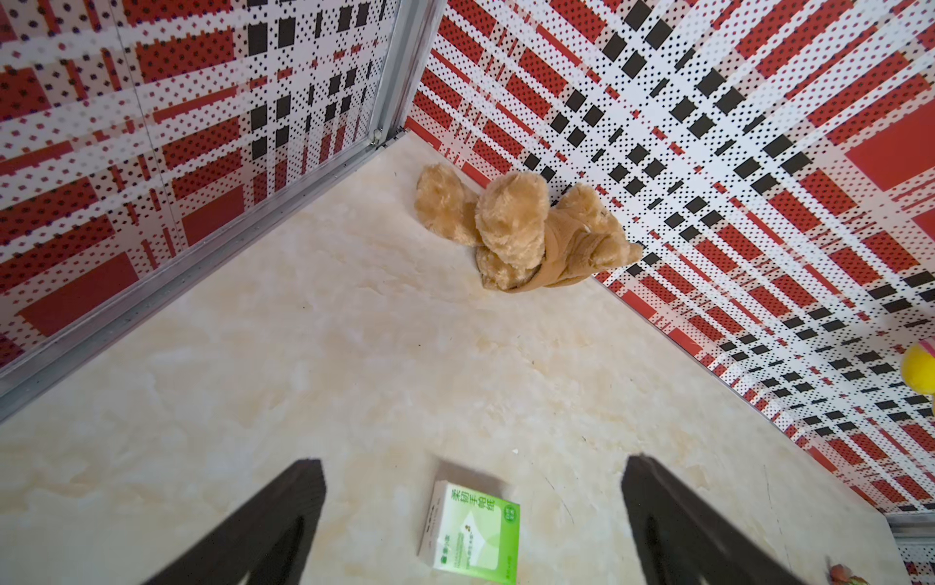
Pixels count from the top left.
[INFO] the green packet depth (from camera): 261 millimetres
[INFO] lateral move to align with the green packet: 1 millimetre right
